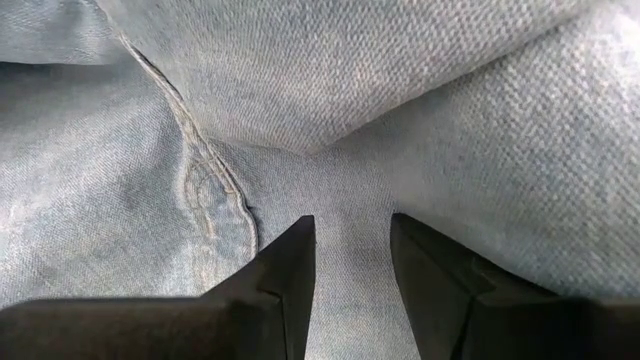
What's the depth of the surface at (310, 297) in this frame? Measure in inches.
3.7 inches.

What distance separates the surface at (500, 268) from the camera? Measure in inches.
2.6 inches.

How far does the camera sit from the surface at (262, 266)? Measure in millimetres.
70 millimetres.

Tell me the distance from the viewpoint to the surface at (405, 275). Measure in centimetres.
9.0 centimetres.

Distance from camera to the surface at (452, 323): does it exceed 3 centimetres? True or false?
True.

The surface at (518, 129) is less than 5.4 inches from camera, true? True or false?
True.

